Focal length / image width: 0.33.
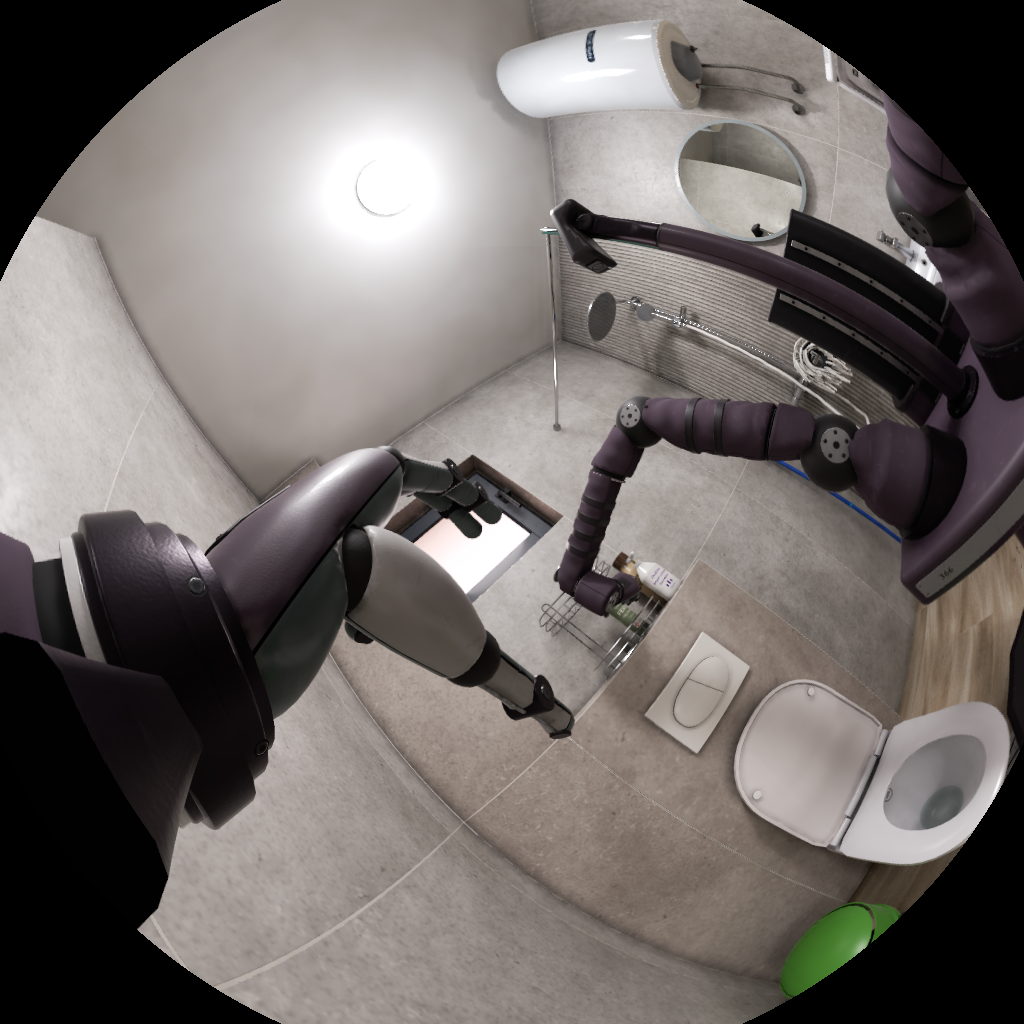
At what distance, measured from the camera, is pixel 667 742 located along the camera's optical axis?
589 millimetres

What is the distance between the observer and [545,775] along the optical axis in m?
0.58

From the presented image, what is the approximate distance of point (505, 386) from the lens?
1775 mm

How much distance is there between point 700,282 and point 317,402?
1.80m

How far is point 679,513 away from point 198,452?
1700 mm

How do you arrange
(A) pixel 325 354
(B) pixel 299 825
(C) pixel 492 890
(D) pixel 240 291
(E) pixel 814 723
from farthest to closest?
(A) pixel 325 354, (D) pixel 240 291, (E) pixel 814 723, (C) pixel 492 890, (B) pixel 299 825

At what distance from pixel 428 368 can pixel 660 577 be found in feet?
4.42

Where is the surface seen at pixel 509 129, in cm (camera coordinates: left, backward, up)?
(1.2, -85.0, 180.1)

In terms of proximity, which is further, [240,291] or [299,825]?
[240,291]

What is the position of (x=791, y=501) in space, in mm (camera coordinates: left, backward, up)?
(-1238, -1142, 47)

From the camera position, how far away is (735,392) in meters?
1.41

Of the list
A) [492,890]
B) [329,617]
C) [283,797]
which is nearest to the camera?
[329,617]

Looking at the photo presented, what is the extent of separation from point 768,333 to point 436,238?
1530 millimetres

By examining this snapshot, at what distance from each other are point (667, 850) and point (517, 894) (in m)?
0.35

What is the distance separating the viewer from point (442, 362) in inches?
60.36

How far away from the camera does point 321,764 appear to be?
1.170ft

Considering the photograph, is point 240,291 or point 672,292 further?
point 672,292

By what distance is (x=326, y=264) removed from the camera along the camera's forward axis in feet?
2.83

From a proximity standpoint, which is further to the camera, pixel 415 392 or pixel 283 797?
pixel 415 392

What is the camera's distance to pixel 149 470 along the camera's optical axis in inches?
15.33

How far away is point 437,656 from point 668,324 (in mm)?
1900

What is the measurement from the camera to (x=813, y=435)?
0.33 m

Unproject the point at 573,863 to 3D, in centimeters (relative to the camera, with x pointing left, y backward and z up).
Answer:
(-13.4, -44.1, -76.5)
